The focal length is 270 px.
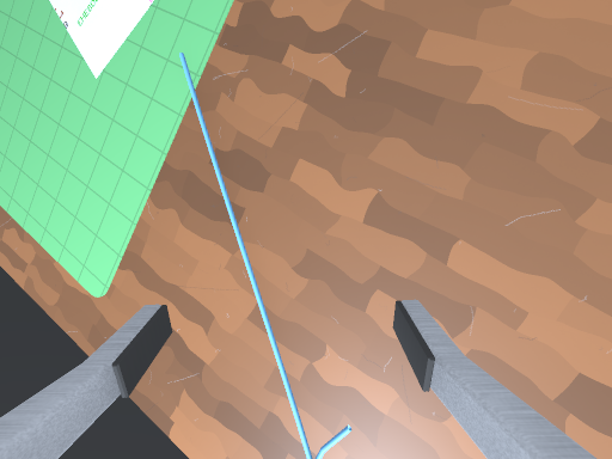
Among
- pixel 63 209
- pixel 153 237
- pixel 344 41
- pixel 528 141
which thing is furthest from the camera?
pixel 63 209

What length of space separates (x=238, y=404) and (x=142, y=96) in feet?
0.807

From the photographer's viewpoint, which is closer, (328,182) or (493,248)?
(493,248)

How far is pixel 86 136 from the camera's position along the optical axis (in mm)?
235

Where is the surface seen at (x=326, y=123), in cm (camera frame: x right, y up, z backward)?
(1.3, 6.6, -16.6)

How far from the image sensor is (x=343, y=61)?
0.162 m

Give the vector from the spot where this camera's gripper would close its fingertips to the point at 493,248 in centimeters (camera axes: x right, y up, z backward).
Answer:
(10.5, 2.0, -4.5)

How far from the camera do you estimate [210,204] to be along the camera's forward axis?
0.636 ft

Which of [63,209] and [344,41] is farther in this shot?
[63,209]

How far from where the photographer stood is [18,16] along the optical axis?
0.266 metres

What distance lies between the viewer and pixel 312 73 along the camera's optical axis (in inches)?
6.62

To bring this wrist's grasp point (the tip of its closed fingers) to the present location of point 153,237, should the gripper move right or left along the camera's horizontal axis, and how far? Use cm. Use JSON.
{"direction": "left", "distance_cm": 11.3}

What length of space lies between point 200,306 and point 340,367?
0.356 feet

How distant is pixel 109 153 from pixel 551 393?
1.100ft

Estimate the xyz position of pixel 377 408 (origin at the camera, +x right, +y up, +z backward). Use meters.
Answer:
(0.042, -0.105, -0.157)

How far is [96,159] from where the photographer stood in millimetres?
231

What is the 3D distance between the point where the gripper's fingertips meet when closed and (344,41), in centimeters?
16.3

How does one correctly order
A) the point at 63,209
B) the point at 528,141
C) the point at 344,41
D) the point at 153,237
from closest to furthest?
the point at 528,141 < the point at 344,41 < the point at 153,237 < the point at 63,209

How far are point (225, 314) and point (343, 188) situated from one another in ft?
0.398

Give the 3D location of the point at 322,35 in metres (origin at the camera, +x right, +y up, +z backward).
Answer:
(0.010, 0.121, -0.166)

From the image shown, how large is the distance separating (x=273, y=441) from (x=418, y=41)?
0.263 metres

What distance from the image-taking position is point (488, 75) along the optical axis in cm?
13.8

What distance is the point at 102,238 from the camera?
0.230 m

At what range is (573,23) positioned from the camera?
12.6cm

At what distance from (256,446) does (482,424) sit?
18.2cm
